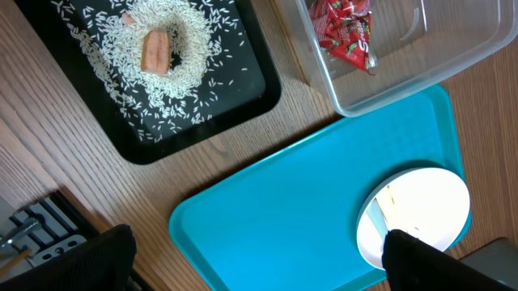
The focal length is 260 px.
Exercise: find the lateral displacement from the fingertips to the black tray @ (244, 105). Best guess: 0.8 in left.
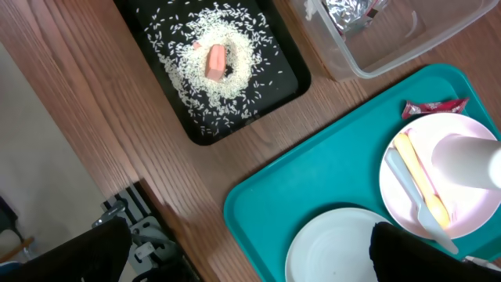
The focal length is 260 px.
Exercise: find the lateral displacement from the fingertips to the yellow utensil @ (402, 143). Best guess: 8.7 in right.
